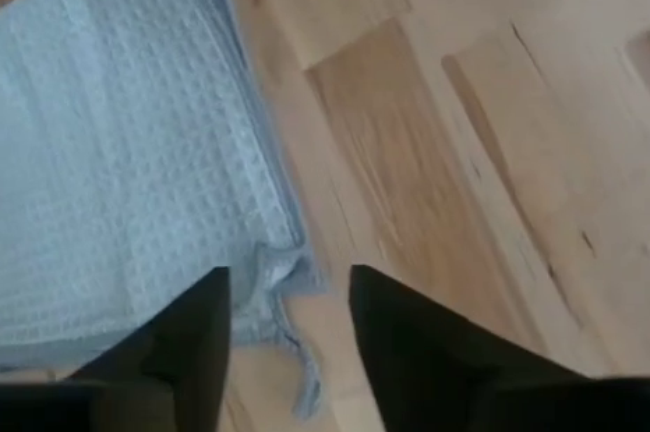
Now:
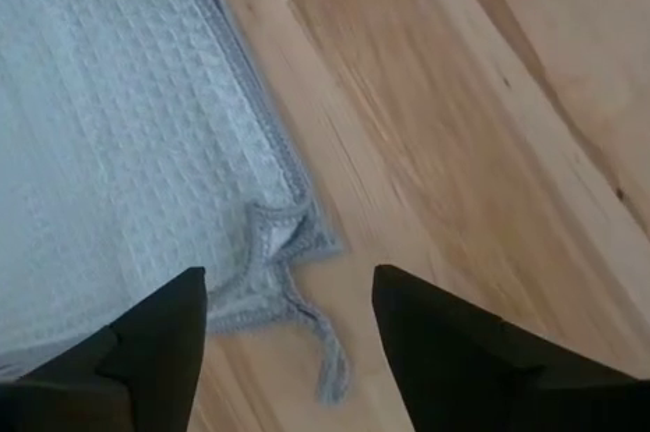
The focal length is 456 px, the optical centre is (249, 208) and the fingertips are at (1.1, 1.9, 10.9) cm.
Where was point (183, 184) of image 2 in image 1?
[194, 216]
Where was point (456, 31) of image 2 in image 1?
[443, 125]
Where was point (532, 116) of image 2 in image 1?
[494, 202]
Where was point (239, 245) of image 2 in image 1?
[241, 276]
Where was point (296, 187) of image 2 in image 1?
[296, 233]
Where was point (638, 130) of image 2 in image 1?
[568, 224]
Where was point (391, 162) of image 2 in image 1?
[378, 223]
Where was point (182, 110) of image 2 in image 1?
[201, 151]
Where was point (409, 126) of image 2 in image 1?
[397, 196]
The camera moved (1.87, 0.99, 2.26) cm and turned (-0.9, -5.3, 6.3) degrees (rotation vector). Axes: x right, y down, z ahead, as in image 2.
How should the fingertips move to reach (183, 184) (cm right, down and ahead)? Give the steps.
In image 1: (194, 216)
Lens distortion: small
With the camera's turn undone = (194, 216) rotated by (0.9, 5.3, -6.3) degrees = (237, 212)
Disparity in x = 237 - 183 = 54 px
Pixels from centre = 237 - 249 = -12 px
Depth = (focal length * move right - pixels from centre * move ahead) / disparity = (456 * 1.87 - (-12) * 2.26) / 54 = (852.72 - (-27.12)) / 54 = 879.84 / 54 = 16.3 cm
Right of the camera = (x - centre x) * depth / focal length = (183 - 249) * 16.3 / 456 = -2.4 cm
Down from the camera = (y - centre y) * depth / focal length = (184 - 208) * 16.3 / 456 = -0.9 cm
From the fingertips = (right, down, depth) - fingertips = (-2.4, -0.9, 16.3) - (1.1, 1.9, 10.9) = (-3.5, -2.8, 5.4) cm
Between the fingers? no
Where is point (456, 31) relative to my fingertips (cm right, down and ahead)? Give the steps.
In image 1: (443, 125)
Lens distortion: small
With the camera's turn undone = (443, 125) rotated by (0.9, 5.3, -6.3) degrees = (484, 90)
Disparity in y = 90 - 31 = 59 px
Pixels from centre = 90 - 208 = -118 px
Depth = (focal length * move down - pixels from centre * move ahead) / disparity = (456 * 0.99 - (-118) * 2.26) / 59 = (451.44 - (-266.68)) / 59 = 718.12 / 59 = 12.2 cm
Right of the camera = (x - centre x) * depth / focal length = (456 - 249) * 12.2 / 456 = 5.5 cm
Down from the camera = (y - centre y) * depth / focal length = (31 - 208) * 12.2 / 456 = -4.7 cm
From the fingertips = (right, down, depth) - fingertips = (5.5, -4.7, 12.2) - (1.1, 1.9, 10.9) = (4.4, -6.6, 1.3) cm
Between the fingers? no
